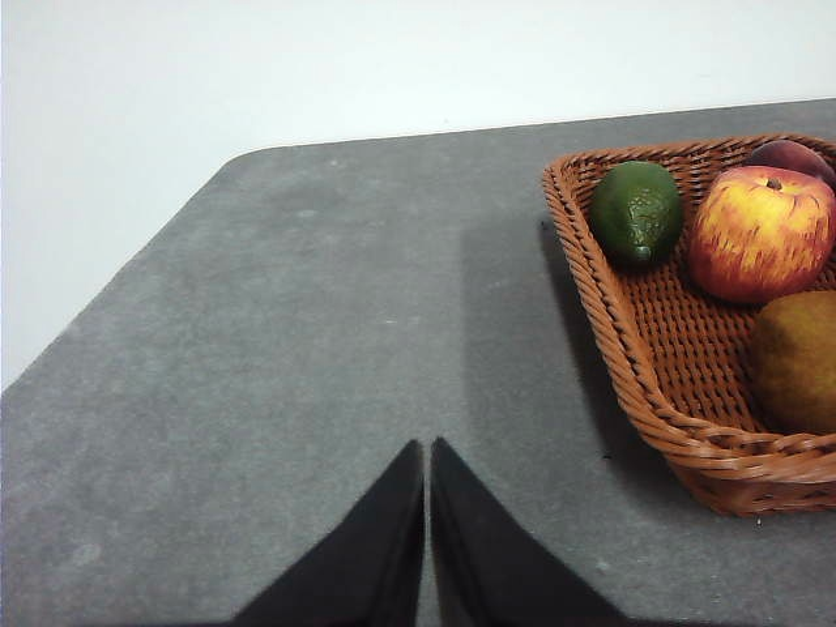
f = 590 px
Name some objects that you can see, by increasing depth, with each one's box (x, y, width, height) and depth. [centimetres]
- brown round fruit: [751, 291, 85, 143]; 24.3 cm
- red yellow apple: [688, 166, 148, 137]; 29.7 cm
- brown wicker basket: [543, 135, 293, 380]; 30.6 cm
- green avocado: [589, 161, 94, 107]; 34.8 cm
- red yellow apple: [742, 140, 94, 52]; 35.3 cm

